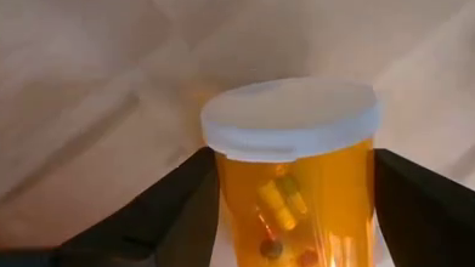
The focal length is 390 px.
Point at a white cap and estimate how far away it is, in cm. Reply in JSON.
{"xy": [282, 120], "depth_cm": 8.8}
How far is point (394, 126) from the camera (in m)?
0.133
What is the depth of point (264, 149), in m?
0.084
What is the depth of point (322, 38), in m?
0.123
